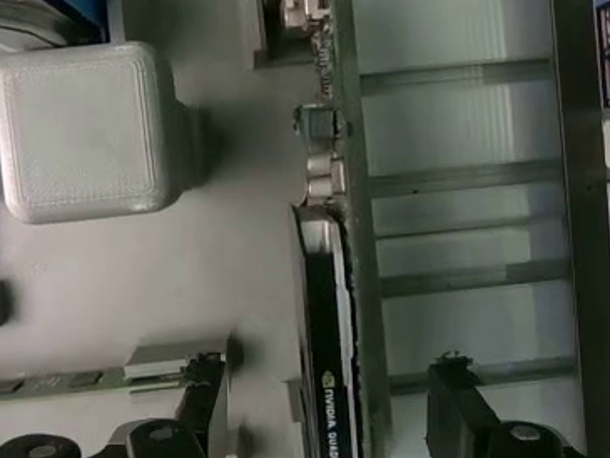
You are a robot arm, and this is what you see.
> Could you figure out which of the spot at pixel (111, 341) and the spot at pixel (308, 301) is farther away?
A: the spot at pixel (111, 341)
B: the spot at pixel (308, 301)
A: the spot at pixel (111, 341)
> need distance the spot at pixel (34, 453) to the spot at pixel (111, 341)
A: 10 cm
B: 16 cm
B: 16 cm
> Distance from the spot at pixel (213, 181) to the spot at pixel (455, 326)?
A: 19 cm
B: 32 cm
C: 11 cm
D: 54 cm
C: 11 cm
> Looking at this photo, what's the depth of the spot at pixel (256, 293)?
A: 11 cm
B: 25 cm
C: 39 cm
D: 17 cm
B: 25 cm
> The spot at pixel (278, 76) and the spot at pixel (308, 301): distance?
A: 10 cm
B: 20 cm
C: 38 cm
A: 10 cm
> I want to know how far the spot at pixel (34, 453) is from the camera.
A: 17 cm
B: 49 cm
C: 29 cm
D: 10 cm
D: 10 cm
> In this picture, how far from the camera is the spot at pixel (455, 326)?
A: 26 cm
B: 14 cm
A: 26 cm
